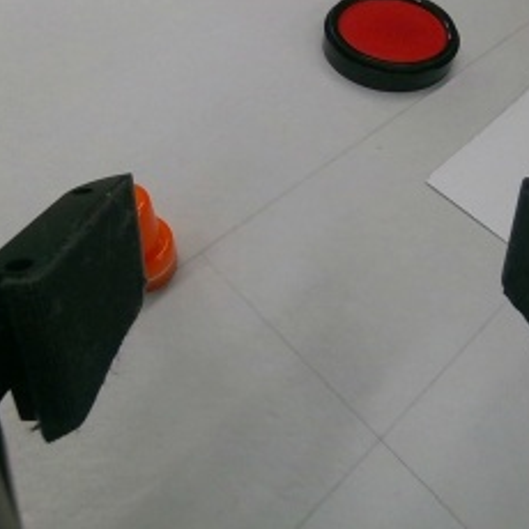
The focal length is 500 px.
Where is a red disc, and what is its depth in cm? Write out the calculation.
Location: (387, 28)
Edge pixels: (339, 31), (445, 31)
Size in pixels = 445 − 339 = 106 px
Actual size ≈ 5.4 cm
Depth = focal length × actual size / size in pixels = 500 × 5.4 / 106 = 25.5 cm
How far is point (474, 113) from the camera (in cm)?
23.9
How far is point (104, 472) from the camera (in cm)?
14.6
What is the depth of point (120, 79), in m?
0.24
